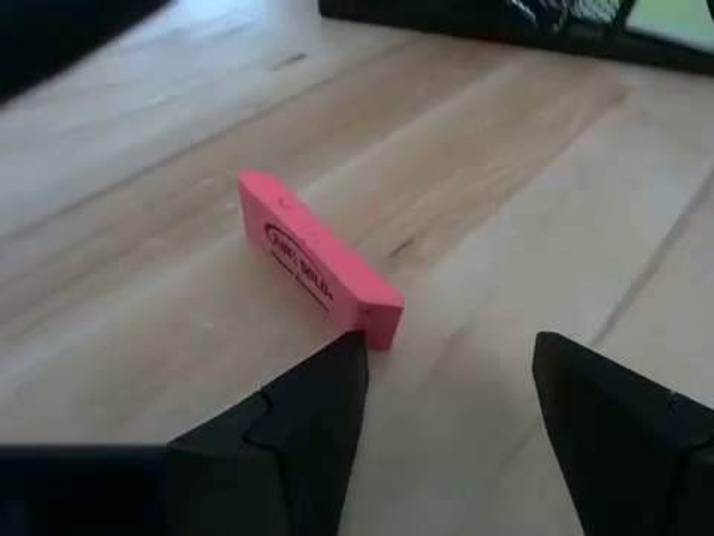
Prompt: What's the z-distance of the pink eraser at (320, 258) from the camera? Answer in inches. Digits only.
Response: 3.6

Prompt: Estimate how far from the lens the table at (153, 343) is. Answer in inches. Digits only.
Response: 3.6

Prompt: Camera-to-point (222, 384) range? Answer in inches. Digits only.
Response: 3.5

Prompt: Distance between the pink eraser at (320, 258) and the table at (153, 343) please
Answer in inches. Digits only.
Response: 1.3

Prompt: Say the depth of point (188, 228). Answer in inches. Digits only.
Response: 4.2

Prompt: the depth at point (107, 417)? Answer in inches. Digits only.
Response: 3.2

